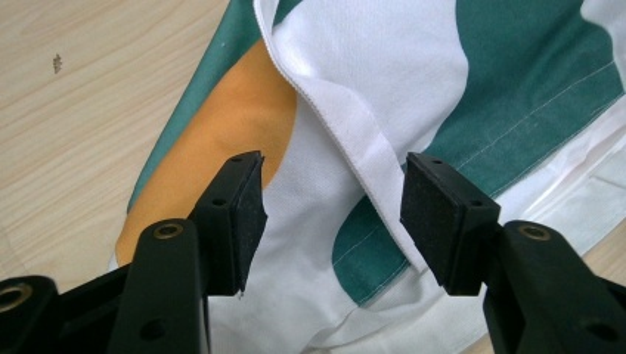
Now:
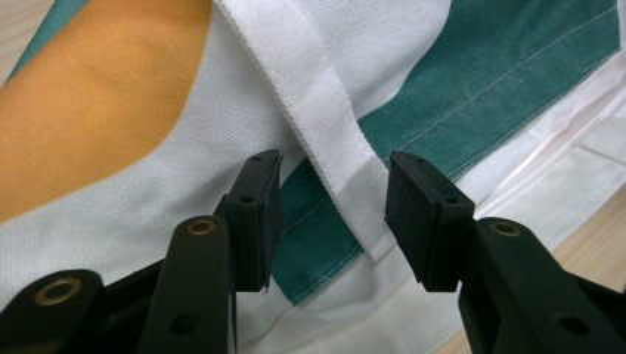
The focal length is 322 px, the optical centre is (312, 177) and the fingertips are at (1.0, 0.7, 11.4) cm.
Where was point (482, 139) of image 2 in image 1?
[502, 175]
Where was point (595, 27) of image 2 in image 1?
[598, 78]
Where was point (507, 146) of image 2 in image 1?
[526, 180]
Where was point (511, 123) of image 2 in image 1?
[528, 160]
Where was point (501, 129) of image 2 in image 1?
[519, 166]
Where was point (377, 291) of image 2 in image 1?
[421, 296]
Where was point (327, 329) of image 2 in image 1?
[386, 324]
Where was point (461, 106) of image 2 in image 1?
[484, 150]
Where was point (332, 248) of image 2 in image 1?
[386, 263]
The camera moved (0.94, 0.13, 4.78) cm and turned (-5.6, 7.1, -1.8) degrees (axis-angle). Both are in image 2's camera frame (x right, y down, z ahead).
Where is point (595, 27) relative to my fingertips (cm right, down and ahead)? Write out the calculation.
Match in image 1: (598, 78)
Lens distortion: small
With the camera's turn undone = (598, 78) rotated by (5.6, -7.1, 1.8) degrees = (544, 62)
Disparity in x = 544 − 595 = -51 px
Pixels from centre = 544 − 312 = 232 px
Depth = (focal length × move right − pixels from centre × move ahead) / disparity = (322 × 0.94 − 232 × 4.78) / (-51) = (302.68 − 1108.96) / (-51) = -806.28 / (-51) = 15.8 cm
Right of the camera = (x − centre x) × depth / focal length = (595 − 312) × 15.8 / 322 = 13.9 cm
Down from the camera = (y − centre y) × depth / focal length = (27 − 177) × 15.8 / 322 = -7.4 cm
Offset = (right, down, depth) − fingertips = (13.9, -7.4, 15.8) − (1.0, 0.7, 11.4) = (12.9, -8.1, 4.4) cm
Between the fingers? no
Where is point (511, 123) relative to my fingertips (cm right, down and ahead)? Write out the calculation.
Match in image 1: (528, 160)
Lens distortion: small
With the camera's turn undone = (528, 160) rotated by (5.6, -7.1, 1.8) degrees = (477, 136)
Disparity in x = 477 − 511 = -34 px
Pixels from centre = 477 − 312 = 165 px
Depth = (focal length × move right − pixels from centre × move ahead) / disparity = (322 × 0.94 − 165 × 4.78) / (-34) = (302.68 − 788.7) / (-34) = -486.02 / (-34) = 14.3 cm
Right of the camera = (x − centre x) × depth / focal length = (511 − 312) × 14.3 / 322 = 8.8 cm
Down from the camera = (y − centre y) × depth / focal length = (123 − 177) × 14.3 / 322 = -2.4 cm
Offset = (right, down, depth) − fingertips = (8.8, -2.4, 14.3) − (1.0, 0.7, 11.4) = (7.8, -3.1, 2.9) cm
Between the fingers? no
